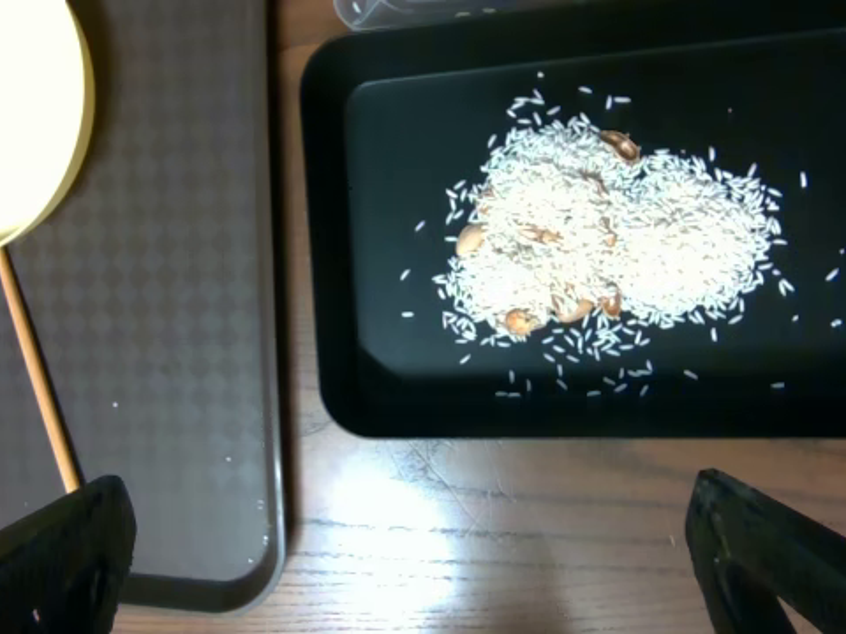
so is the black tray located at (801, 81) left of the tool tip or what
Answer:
Nope.
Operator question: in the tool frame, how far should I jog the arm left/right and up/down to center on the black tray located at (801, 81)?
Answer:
Right: 18.1 centimetres and up: 6.1 centimetres.
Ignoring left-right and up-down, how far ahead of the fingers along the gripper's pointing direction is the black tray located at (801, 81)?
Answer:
Approx. 20.7 centimetres.
